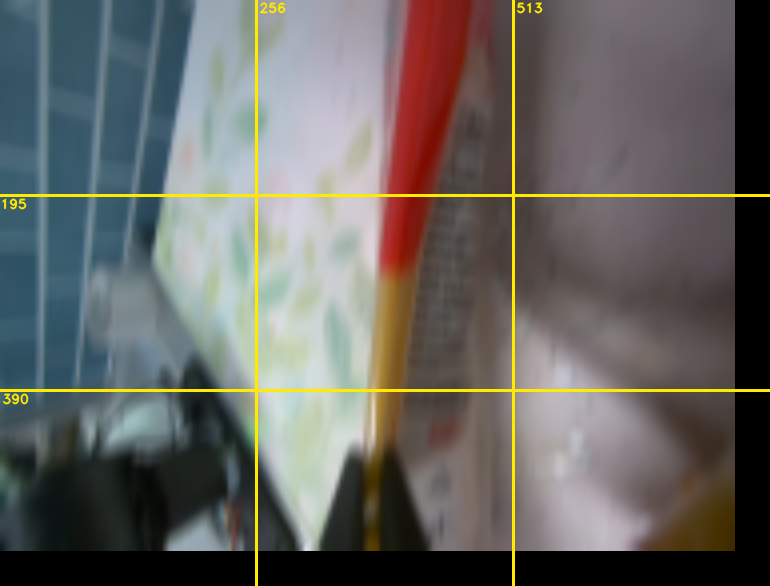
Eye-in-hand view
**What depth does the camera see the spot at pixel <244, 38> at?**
Seen from the camera, the spot at pixel <244, 38> lies at a depth of 24.8 centimetres.

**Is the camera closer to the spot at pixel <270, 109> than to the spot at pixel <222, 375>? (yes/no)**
Yes.

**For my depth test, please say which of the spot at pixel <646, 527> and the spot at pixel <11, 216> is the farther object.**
Seen from the camera, of the spot at pixel <646, 527> and the spot at pixel <11, 216> the further one is the spot at pixel <11, 216>.

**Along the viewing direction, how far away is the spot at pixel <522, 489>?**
Seen from the camera, the spot at pixel <522, 489> lies at a depth of 14.2 centimetres.

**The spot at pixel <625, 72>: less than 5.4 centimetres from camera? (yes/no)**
No.

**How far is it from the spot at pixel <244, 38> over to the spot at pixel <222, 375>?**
The spot at pixel <244, 38> and the spot at pixel <222, 375> are 27.6 centimetres apart.

